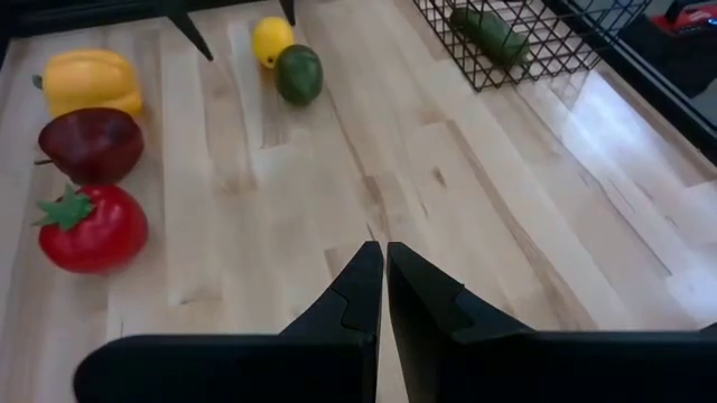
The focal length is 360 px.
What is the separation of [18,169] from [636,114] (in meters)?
0.656

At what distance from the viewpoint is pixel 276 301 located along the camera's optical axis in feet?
0.954

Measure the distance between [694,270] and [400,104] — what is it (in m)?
0.308

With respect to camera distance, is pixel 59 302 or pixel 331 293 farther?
pixel 59 302

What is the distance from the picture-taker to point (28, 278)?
0.299 m

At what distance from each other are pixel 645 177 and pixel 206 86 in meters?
0.481

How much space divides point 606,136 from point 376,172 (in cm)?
25.4

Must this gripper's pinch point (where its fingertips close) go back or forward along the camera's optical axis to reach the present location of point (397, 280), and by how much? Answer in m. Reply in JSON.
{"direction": "back", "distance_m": 0.022}

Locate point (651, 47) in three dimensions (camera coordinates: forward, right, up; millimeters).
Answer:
(1240, 1014, 521)

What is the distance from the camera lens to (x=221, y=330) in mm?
278

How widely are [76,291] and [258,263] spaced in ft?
0.481

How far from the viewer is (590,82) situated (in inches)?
17.09

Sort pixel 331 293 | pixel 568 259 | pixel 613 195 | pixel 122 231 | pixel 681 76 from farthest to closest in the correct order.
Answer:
pixel 681 76
pixel 613 195
pixel 568 259
pixel 122 231
pixel 331 293

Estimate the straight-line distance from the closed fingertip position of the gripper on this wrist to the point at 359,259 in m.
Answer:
0.020

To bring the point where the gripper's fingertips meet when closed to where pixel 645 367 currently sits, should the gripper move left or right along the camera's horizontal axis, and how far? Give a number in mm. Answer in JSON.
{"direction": "right", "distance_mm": 18}

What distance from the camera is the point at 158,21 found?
49.8cm

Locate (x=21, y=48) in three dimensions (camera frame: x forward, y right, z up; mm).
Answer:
(464, -427, 193)

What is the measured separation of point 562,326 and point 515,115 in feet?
0.747

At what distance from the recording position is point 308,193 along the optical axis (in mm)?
347

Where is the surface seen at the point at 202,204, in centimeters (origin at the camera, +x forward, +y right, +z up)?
(34.0, -14.3, -0.5)

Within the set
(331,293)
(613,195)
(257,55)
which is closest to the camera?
(331,293)

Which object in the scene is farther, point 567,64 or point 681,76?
point 681,76

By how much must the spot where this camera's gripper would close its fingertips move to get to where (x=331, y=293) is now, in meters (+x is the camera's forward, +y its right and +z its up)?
(-0.036, -0.015, 0.000)

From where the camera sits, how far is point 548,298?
0.293 meters

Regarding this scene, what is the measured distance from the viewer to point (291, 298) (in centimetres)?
29.2

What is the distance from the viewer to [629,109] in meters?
0.411

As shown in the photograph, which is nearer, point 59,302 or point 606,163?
point 59,302
